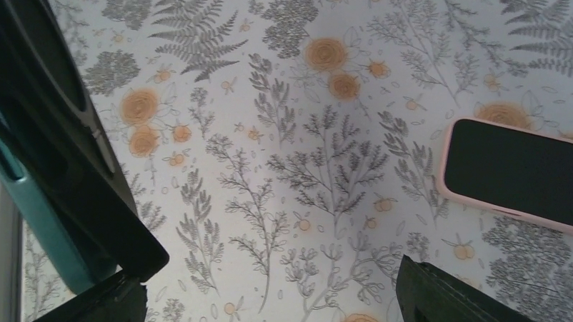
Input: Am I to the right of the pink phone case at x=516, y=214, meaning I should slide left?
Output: No.
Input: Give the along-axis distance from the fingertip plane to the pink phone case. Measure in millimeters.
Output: 129mm.
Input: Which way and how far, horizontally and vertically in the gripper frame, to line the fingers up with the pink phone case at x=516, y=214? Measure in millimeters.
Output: Right 182mm, then down 55mm.
